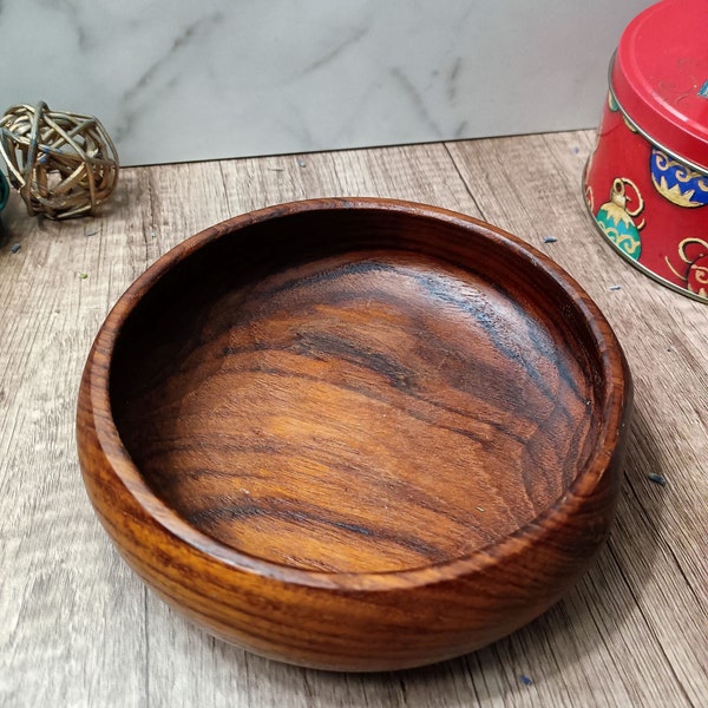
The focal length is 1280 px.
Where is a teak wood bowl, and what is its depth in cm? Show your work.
Position in the image: (355, 430)
Edge pixels: (77, 425), (624, 444)
Apparent span = √((624 − 77)² + (444 − 425)²) = 547 px
Actual span ≈ 21.1 cm
Distance from the camera = focal length × actual span / apparent span = 1280 × 21.1 / 547 = 49.4 cm
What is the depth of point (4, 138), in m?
0.599
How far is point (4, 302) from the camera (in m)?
0.597
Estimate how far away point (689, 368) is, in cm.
58.4
